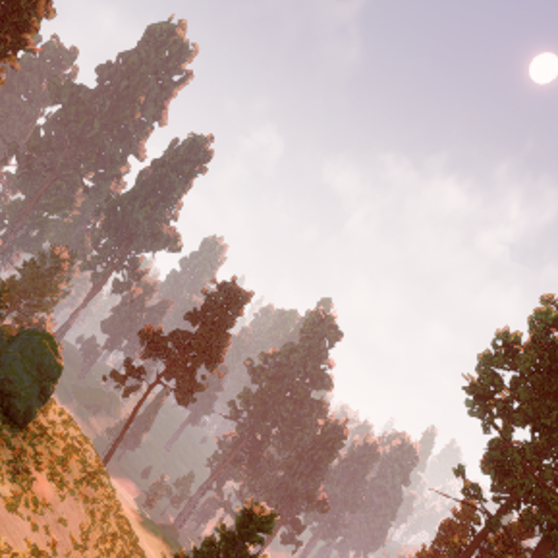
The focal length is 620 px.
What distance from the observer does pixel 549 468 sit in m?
35.6

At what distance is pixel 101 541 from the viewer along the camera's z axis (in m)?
28.7

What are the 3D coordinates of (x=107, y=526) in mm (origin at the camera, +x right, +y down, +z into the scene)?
(-8696, 12608, 29962)

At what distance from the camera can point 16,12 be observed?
45.4 m

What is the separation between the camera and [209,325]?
61.7 m

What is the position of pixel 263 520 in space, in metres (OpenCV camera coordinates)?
(-0.74, 11.53, 28.18)

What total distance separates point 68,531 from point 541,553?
26.2 meters

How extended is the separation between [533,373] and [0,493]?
1157 inches

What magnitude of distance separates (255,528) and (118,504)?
917 cm

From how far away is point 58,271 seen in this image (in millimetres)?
74450

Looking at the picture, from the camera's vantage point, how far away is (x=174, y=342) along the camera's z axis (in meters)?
62.9

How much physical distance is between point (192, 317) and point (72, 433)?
104 ft

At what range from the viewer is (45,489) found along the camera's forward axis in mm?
24265

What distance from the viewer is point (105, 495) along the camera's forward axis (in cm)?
3146

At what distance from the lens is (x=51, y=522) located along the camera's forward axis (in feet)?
77.6

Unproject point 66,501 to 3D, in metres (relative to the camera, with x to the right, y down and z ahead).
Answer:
(-9.37, 9.89, 26.21)
